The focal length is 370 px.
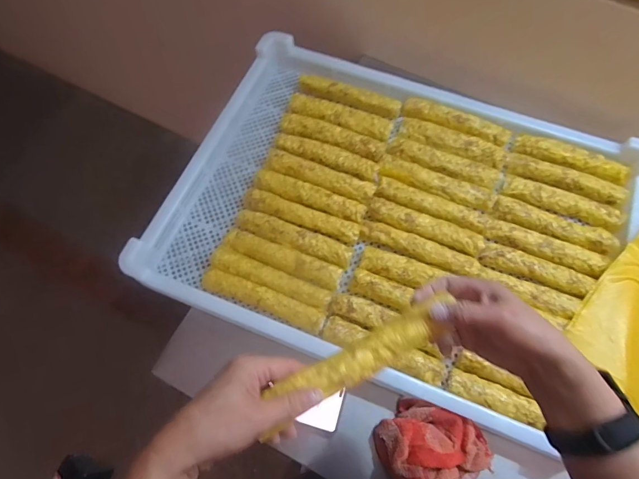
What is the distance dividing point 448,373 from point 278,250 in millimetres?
340

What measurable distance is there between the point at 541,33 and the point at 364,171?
16.30 inches

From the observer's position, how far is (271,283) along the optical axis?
617mm

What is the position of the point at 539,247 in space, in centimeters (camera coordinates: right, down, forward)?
(38.4, 1.6, 65.2)

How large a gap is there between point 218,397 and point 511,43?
837 millimetres

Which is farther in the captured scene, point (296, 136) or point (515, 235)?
point (296, 136)

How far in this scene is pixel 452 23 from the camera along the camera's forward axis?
760mm

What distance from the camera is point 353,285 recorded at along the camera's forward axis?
62.6cm

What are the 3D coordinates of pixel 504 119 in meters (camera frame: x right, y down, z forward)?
(0.360, -0.232, 0.749)

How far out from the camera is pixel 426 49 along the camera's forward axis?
2.695ft

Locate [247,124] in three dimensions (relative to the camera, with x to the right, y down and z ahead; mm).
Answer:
(-149, -235, 790)

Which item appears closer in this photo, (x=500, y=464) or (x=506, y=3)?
(x=500, y=464)

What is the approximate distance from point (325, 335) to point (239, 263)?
0.19 meters

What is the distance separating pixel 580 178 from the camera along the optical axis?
0.69m

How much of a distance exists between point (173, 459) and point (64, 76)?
84.49 inches

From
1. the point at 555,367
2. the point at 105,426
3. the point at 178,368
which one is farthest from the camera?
the point at 105,426

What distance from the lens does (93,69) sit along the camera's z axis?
1808mm

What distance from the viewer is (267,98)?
81.9 cm

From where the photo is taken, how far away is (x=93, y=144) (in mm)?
1830

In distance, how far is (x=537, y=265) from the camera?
24.70 inches

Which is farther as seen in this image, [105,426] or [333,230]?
[105,426]

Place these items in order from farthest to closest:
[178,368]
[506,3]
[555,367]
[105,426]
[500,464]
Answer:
[105,426], [506,3], [178,368], [500,464], [555,367]

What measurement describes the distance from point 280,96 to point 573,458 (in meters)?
0.77
